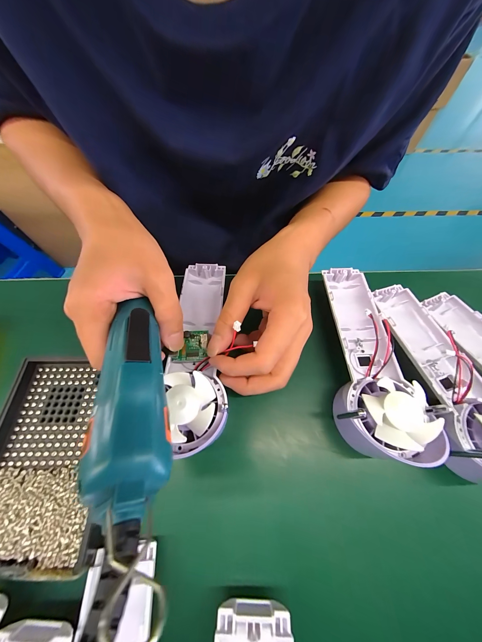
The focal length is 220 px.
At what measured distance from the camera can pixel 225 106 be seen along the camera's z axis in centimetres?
17.6

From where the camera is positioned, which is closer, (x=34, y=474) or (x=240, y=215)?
(x=34, y=474)

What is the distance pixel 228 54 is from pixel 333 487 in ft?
3.46

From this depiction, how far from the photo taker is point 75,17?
13.9 centimetres

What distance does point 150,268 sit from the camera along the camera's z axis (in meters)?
0.17

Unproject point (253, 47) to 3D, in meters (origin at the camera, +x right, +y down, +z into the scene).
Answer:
(0.009, -0.185, 0.150)

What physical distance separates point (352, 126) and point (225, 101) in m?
0.12

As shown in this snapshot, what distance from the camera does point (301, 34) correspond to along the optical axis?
147mm

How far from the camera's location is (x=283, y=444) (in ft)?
0.62

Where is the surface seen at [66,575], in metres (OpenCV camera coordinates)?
(-0.106, 0.154, 0.135)

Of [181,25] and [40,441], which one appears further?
[40,441]

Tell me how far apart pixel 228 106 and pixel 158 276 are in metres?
0.14

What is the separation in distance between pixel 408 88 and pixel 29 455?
421 mm

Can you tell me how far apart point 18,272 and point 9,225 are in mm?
272

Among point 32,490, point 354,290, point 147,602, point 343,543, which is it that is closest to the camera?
point 147,602

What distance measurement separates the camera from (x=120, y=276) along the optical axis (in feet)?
0.53

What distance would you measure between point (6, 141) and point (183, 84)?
226mm

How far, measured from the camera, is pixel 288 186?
0.26m

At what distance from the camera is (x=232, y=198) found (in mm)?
262

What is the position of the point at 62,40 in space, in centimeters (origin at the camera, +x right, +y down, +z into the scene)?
(-11.8, -18.5, 14.7)

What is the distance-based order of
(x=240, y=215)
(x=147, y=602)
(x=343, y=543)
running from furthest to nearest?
(x=343, y=543) > (x=240, y=215) > (x=147, y=602)

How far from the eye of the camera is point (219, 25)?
0.469ft
